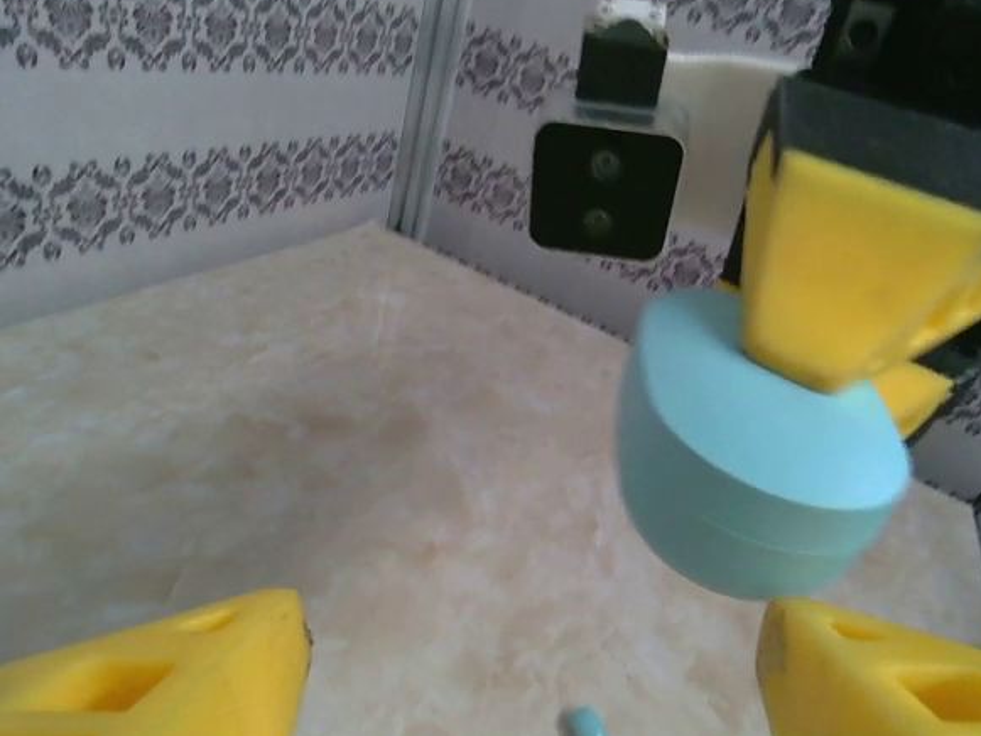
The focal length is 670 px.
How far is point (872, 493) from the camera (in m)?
0.086
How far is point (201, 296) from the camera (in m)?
0.566
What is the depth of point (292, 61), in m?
0.604
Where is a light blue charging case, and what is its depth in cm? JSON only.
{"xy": [760, 481], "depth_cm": 8.4}
